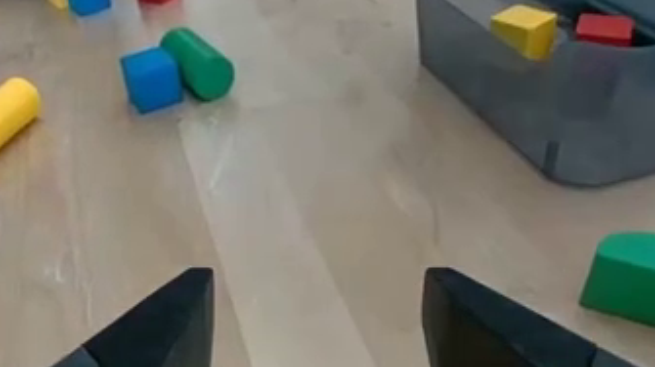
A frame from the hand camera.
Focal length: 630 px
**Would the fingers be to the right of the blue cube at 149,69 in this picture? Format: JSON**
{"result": true}

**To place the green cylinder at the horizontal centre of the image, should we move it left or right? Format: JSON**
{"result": "right"}

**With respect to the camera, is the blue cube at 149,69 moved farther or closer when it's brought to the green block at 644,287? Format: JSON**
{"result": "closer"}

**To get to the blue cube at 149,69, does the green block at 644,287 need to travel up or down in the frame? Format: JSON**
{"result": "up"}

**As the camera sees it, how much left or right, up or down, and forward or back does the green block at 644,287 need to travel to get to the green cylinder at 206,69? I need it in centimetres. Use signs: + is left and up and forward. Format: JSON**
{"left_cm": 18.4, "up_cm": 11.5, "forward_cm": 16.7}

